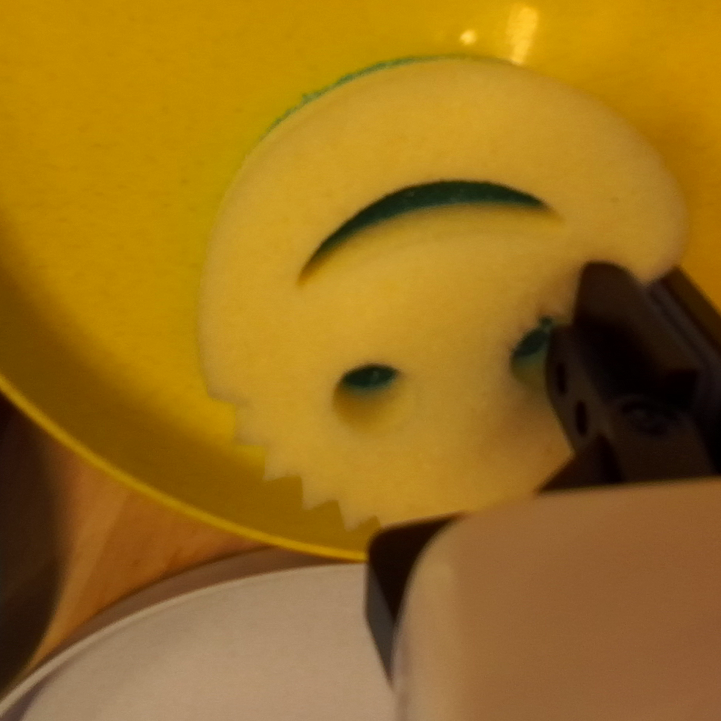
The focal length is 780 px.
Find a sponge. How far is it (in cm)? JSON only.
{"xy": [430, 196], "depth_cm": 14.7}
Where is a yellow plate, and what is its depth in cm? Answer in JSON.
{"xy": [59, 78], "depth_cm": 16.3}
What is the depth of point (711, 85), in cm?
17.7
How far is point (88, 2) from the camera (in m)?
0.16
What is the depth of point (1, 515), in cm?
20.9
